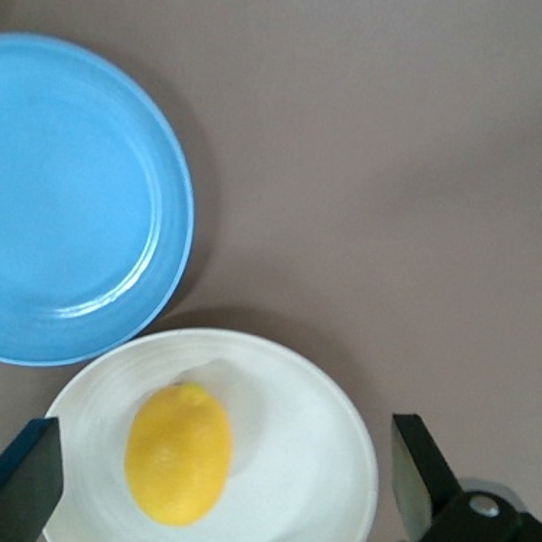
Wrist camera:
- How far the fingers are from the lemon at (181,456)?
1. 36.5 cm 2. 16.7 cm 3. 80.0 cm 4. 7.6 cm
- 2.
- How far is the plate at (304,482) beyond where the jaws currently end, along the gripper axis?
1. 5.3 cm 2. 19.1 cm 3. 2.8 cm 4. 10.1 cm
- 2.
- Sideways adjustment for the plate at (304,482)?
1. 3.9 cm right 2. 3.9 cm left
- 1.
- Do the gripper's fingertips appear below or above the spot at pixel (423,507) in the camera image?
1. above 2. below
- 1.
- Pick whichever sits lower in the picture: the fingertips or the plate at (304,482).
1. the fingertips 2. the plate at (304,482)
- 2.
